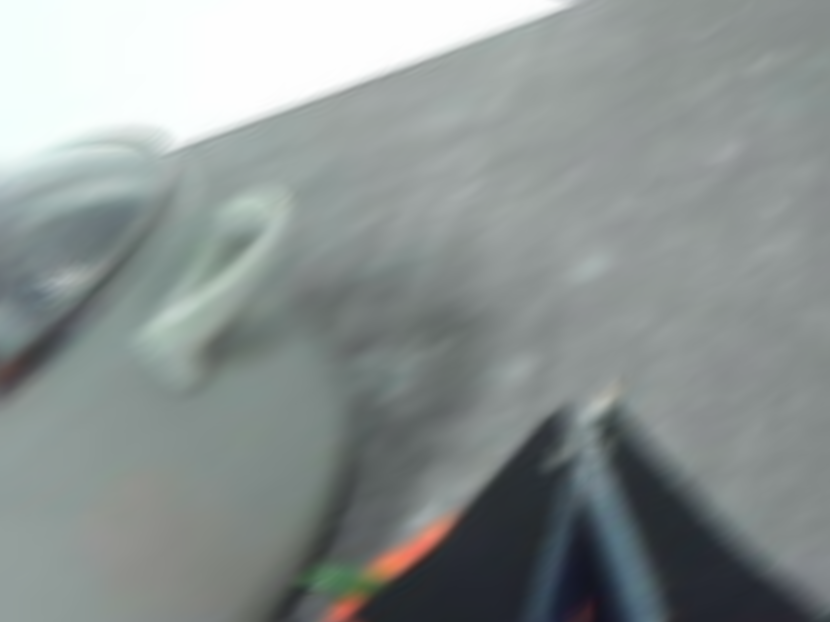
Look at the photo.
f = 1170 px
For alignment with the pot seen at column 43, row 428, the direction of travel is left.
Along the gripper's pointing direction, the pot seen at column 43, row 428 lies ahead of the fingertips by 7 inches.
